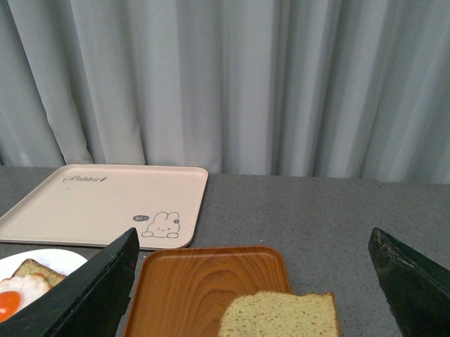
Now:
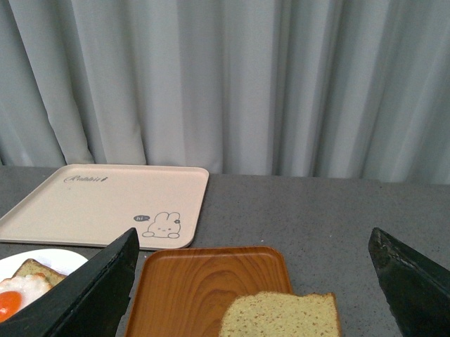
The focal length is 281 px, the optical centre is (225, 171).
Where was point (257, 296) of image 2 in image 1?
[256, 296]
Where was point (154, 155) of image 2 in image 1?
[153, 155]
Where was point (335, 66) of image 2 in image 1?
[334, 66]
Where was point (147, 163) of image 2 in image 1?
[146, 163]
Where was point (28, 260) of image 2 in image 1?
[27, 260]
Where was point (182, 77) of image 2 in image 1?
[181, 77]
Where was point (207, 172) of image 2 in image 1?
[206, 172]
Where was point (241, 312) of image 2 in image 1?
[240, 311]
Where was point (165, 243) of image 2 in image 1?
[164, 243]
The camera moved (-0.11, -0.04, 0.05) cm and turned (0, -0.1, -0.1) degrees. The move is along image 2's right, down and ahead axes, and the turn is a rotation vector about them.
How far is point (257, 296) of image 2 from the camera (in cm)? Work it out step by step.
In image 1: (256, 296)
Lens distortion: small
With the camera's turn undone = (256, 296) rotated by (0, 0.1, 0.1) degrees = (256, 296)
Shift in x = 256 − 257 = -1 px, too small to triangulate
Depth by eye ≈ 37.1 cm
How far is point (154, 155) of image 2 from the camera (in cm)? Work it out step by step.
In image 1: (153, 155)
Lens distortion: small
With the camera's turn undone = (153, 155) rotated by (0, 0.1, 0.1) degrees = (154, 155)
Shift in x = 154 − 154 = 0 px, too small to triangulate
Depth by eye ≈ 69.3 cm
